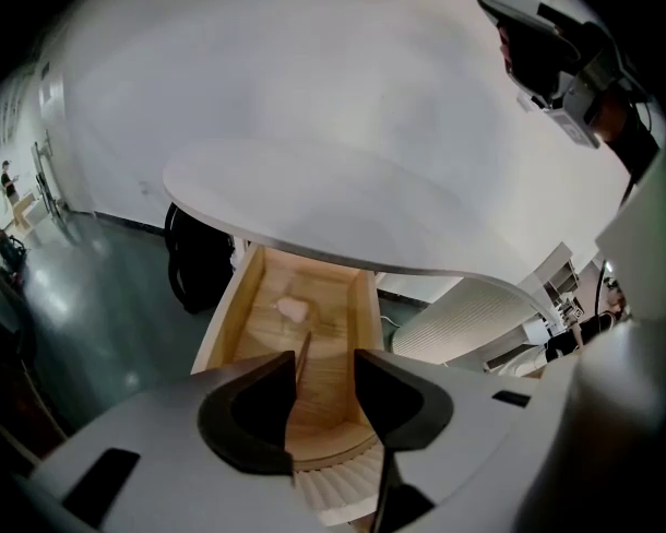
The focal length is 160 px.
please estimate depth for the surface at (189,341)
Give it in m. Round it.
approximately 0.50 m
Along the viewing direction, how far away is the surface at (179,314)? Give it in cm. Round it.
approximately 56 cm
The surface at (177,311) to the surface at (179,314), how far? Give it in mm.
approximately 20 mm
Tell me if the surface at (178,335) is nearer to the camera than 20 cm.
nope
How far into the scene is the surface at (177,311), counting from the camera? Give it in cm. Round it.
approximately 57 cm
